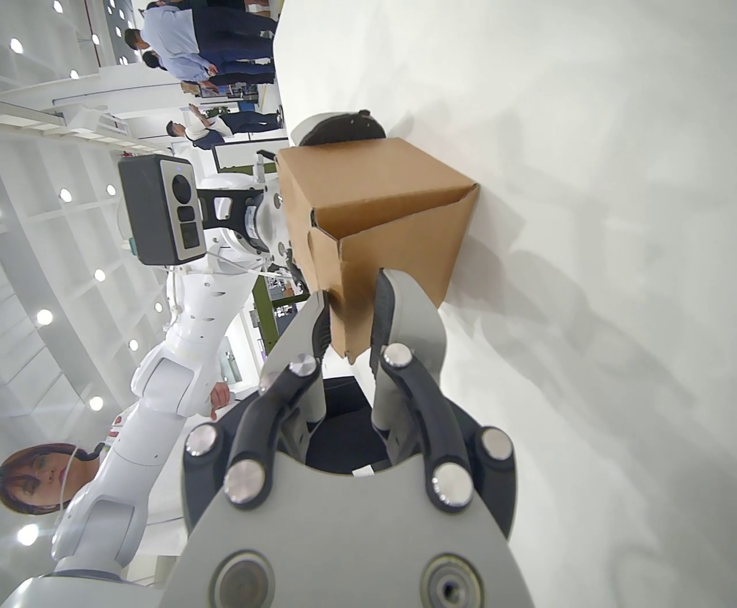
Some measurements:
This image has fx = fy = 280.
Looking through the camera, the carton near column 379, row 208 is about 117 millimetres away.
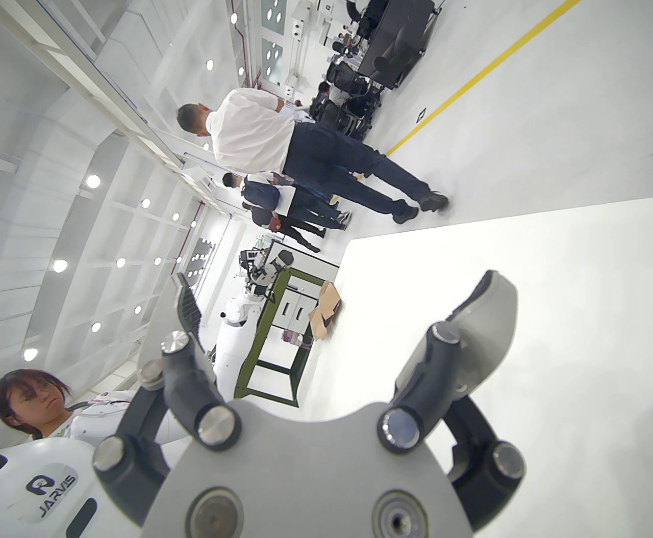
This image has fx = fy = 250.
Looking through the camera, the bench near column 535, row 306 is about 238 millimetres away.
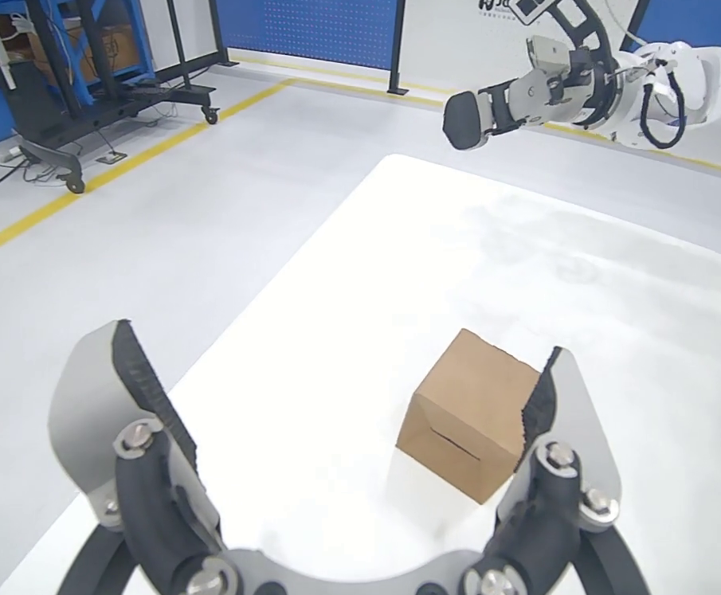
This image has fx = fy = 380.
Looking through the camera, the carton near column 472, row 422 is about 237 millimetres away.
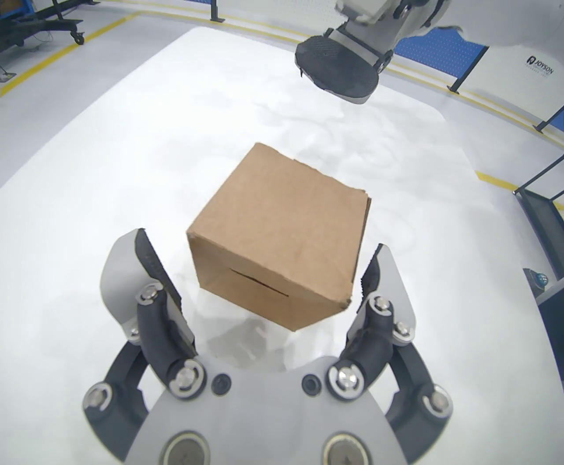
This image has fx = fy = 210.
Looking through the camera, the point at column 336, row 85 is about 135 millimetres away.
